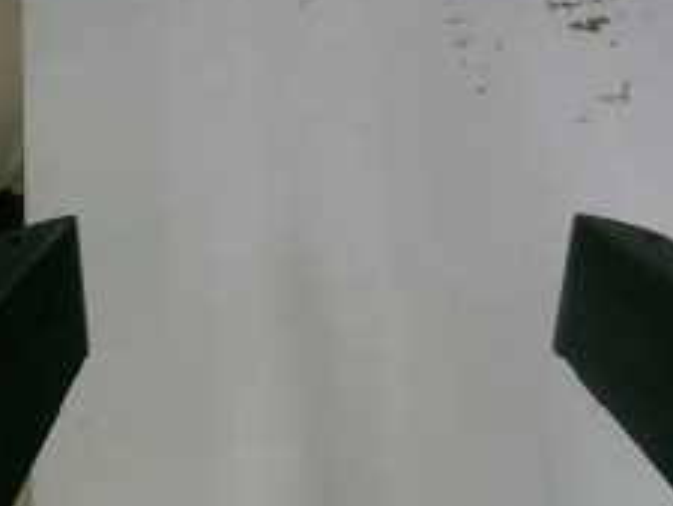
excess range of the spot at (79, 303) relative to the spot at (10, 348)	2.2 cm
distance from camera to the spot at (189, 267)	23.6 cm
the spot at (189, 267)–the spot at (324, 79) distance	9.2 cm
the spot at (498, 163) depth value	25.6 cm
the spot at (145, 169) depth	24.3 cm
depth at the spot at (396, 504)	22.4 cm
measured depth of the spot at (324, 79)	25.8 cm
